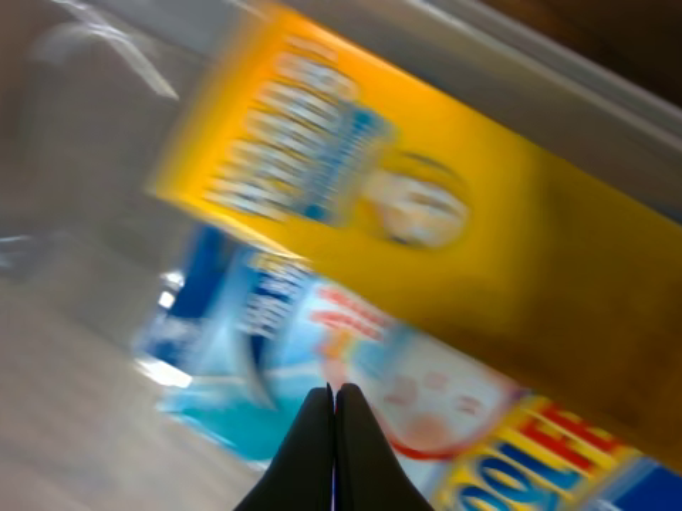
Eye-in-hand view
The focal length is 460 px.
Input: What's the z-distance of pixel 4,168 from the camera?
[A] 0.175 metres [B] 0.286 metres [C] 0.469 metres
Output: A
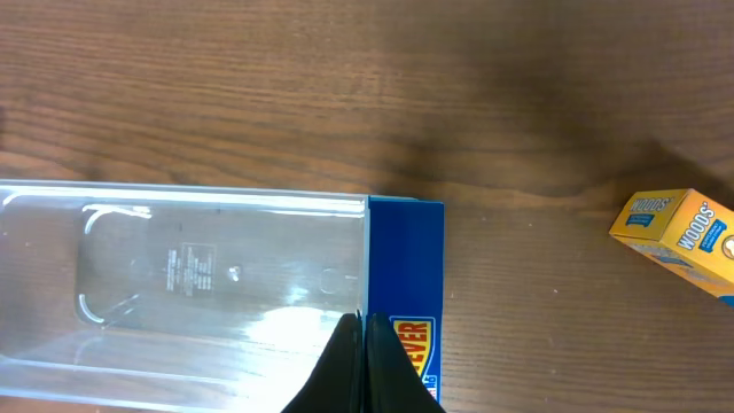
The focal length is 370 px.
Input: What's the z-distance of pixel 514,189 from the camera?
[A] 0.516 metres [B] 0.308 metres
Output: B
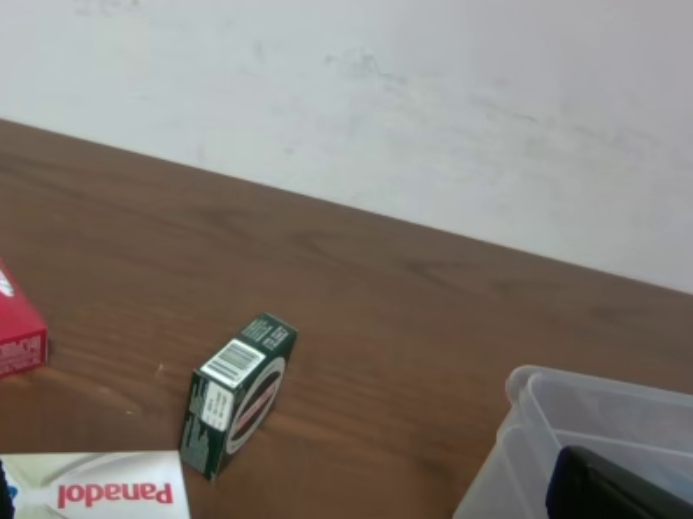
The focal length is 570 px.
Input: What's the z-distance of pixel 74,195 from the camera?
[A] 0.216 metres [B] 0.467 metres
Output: B
